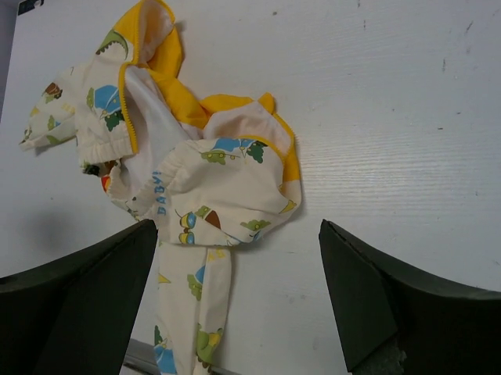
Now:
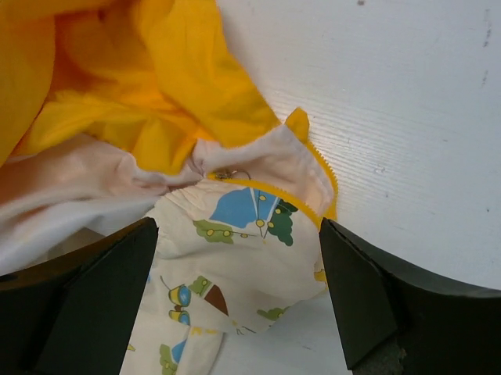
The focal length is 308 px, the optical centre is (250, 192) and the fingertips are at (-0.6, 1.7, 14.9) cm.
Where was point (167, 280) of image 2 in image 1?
[179, 211]
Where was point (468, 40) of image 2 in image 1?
[347, 7]
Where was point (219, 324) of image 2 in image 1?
[216, 239]
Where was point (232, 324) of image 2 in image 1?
[224, 237]
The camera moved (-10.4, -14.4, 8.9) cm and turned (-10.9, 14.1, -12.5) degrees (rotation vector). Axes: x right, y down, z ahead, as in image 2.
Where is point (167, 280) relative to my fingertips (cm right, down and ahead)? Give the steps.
Same point in image 1: (179, 211)
Lens distortion: small
With the camera's turn undone = (179, 211) rotated by (10.9, -14.1, 12.5) degrees = (95, 125)
Shift in y = 125 − 280 = -155 px
Pixels from centre = 125 − 192 = -67 px
Depth = (focal length × move down − pixels from centre × move ahead) ÷ shift = (308 × (-14.4) − (-67) × 8.9) ÷ (-155) = (-4435.2 − (-596.3)) ÷ (-155) = -3838.9 ÷ (-155) = 24.8 cm
Right of the camera ≈ -6.8 cm
Down from the camera ≈ 7.2 cm
From the fingertips = (right, down, depth) − fingertips = (-6.8, 7.2, 24.8) − (-0.6, 1.7, 14.9) = (-6.2, 5.5, 9.9) cm
Between the fingers? no
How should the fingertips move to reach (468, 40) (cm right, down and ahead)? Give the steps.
Same point in image 1: (347, 7)
Lens distortion: small
With the camera's turn undone = (347, 7) rotated by (10.9, -14.1, 12.5) degrees = (322, -47)
Shift in x = 322 − 468 = -146 px
Pixels from centre = 322 − 250 = 72 px
Depth = (focal length × move right − pixels from centre × move ahead) ÷ shift = (308 × (-10.4) − 72 × 8.9) ÷ (-146) = (-3203.2 − 640.8) ÷ (-146) = -3844 ÷ (-146) = 26.3 cm
Right of the camera ≈ 18.9 cm
Down from the camera ≈ -13.2 cm
From the fingertips = (right, down, depth) − fingertips = (18.9, -13.2, 26.3) − (-0.6, 1.7, 14.9) = (19.5, -14.9, 11.4) cm
Between the fingers? no
